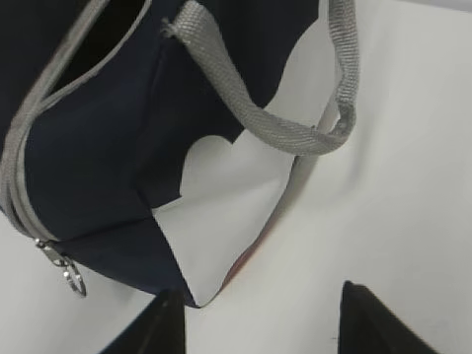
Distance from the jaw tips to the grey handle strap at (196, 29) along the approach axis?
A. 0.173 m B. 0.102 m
B. 0.102 m
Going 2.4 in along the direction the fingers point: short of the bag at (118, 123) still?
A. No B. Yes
B. Yes
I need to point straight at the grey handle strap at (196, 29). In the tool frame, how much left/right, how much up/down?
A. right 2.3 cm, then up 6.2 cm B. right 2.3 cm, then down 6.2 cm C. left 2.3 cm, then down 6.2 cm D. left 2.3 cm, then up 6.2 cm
D. left 2.3 cm, then up 6.2 cm
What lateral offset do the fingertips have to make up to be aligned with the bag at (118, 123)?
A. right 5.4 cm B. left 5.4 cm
B. left 5.4 cm
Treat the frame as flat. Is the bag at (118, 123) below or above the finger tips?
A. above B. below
A. above
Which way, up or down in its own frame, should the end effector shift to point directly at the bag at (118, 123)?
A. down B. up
B. up
